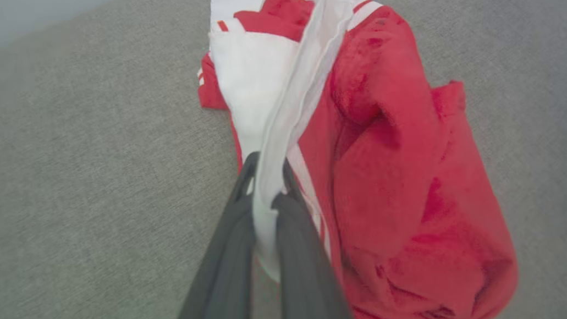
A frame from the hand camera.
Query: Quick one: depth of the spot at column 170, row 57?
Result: 21.2 cm
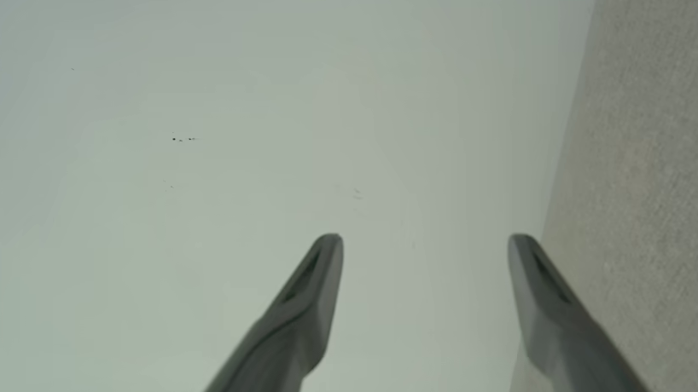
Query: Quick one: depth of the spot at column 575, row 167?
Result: 33.2 cm
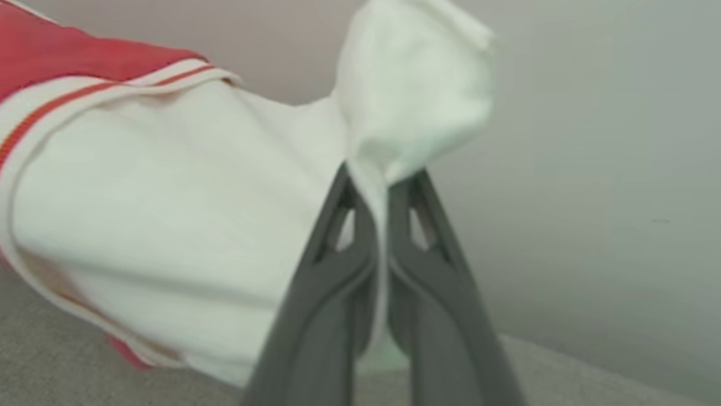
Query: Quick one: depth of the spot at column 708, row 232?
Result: 36.5 cm
